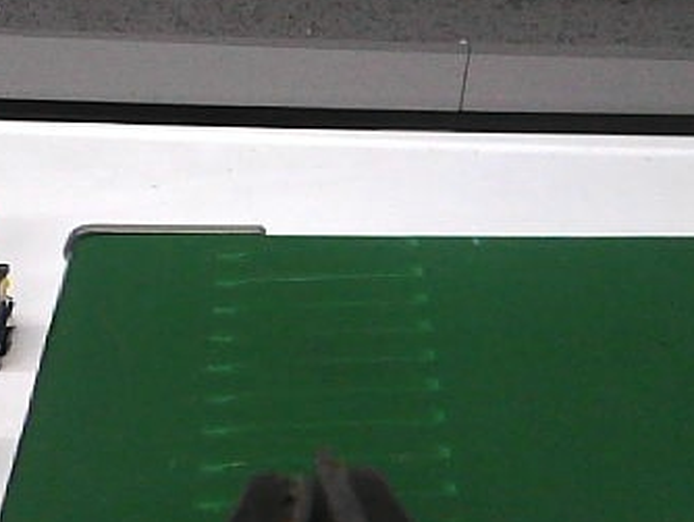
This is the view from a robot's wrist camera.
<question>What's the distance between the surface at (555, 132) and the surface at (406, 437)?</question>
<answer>32.2 centimeters.</answer>
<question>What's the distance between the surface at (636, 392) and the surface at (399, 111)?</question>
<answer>29.0 centimeters.</answer>
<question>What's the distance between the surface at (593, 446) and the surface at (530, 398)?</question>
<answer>2.7 centimeters.</answer>
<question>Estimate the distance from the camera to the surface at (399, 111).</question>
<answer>60.1 centimeters.</answer>
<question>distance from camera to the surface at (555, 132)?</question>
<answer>60.7 centimeters.</answer>
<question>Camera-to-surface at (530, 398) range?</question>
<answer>34.7 centimeters.</answer>
